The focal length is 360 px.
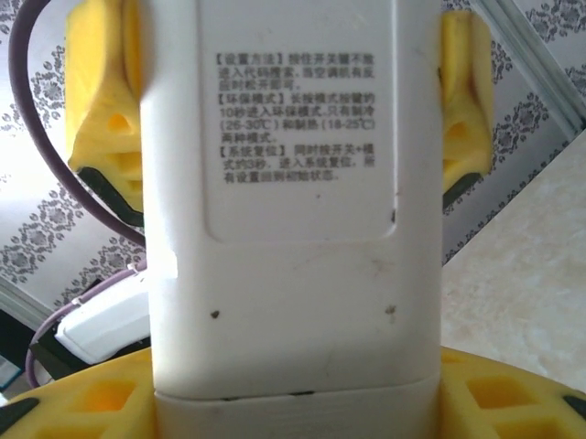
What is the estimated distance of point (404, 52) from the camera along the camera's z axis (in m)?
0.062

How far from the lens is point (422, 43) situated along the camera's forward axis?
6.2 cm

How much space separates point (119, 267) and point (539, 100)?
0.906 meters

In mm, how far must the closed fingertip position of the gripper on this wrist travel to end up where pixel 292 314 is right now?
36

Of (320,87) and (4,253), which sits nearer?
(320,87)

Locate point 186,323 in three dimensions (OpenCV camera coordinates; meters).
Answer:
(-0.019, 0.017, 0.062)

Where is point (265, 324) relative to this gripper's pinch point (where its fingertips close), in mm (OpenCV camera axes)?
(-5, -18, -31)

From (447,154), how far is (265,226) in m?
0.045

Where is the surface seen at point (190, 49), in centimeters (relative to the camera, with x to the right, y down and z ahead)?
(-1.7, -2.9, 5.9)

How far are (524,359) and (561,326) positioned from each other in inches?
2.51

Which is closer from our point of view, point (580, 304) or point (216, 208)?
point (216, 208)

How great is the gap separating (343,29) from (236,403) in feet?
0.222

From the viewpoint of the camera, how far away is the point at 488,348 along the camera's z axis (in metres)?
0.511

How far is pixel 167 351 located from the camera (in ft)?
0.211

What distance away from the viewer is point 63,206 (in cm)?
67.6

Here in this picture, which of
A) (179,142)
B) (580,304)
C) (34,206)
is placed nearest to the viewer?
(179,142)

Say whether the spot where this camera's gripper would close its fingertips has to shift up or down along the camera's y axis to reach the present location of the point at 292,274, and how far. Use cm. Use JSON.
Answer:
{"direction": "up", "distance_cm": 2.6}

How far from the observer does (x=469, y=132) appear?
72mm

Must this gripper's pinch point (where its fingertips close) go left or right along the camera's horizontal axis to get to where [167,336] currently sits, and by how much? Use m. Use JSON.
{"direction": "left", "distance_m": 0.023}

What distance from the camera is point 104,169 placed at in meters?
0.077

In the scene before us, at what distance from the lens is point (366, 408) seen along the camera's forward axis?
0.065 metres

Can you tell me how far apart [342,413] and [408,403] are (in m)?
0.012

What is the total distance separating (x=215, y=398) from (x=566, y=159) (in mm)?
800

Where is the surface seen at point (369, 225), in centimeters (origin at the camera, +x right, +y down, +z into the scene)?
(1.3, 0.0, 6.3)

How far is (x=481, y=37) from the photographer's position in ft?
0.216

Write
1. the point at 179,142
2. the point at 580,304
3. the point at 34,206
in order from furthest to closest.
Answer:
1. the point at 34,206
2. the point at 580,304
3. the point at 179,142
